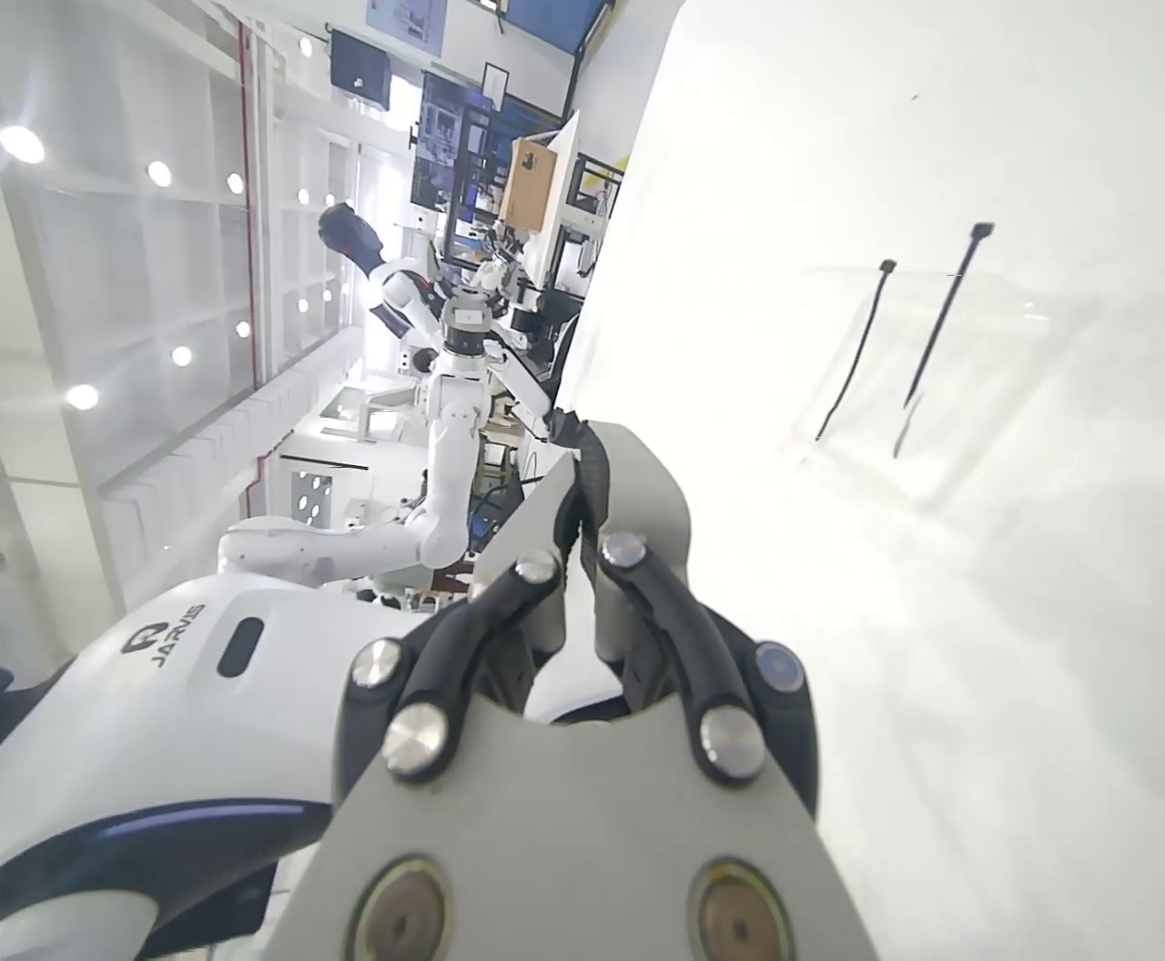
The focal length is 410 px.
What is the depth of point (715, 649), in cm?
7.0
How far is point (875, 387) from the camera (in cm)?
21.8
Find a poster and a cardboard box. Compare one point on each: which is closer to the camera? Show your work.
Poster: pixel (410, 31), depth ≈ 378.6 cm
Cardboard box: pixel (531, 161), depth ≈ 152.2 cm
Comparison: 152.2 < 378.6
Closer to the camera: cardboard box
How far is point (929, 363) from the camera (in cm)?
19.4
